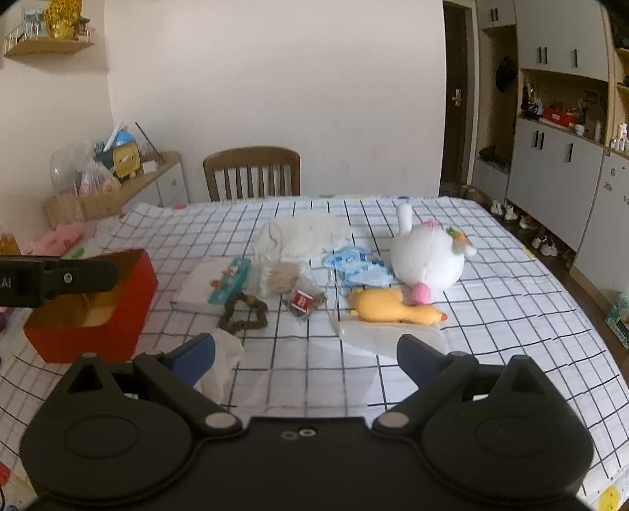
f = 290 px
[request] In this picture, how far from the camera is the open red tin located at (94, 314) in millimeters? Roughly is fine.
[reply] 404
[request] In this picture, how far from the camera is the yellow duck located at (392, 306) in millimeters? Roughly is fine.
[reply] 330
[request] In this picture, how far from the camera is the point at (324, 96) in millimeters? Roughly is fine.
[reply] 1128
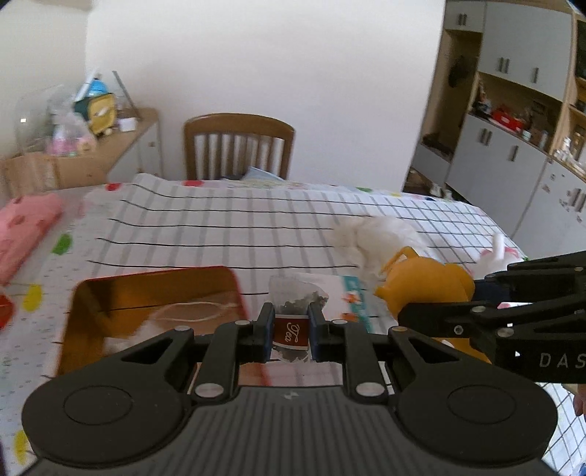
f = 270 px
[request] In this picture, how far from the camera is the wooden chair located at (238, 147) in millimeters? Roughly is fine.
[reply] 1107
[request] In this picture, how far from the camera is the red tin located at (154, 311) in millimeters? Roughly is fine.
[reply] 280
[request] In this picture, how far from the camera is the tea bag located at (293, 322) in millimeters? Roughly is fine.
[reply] 134
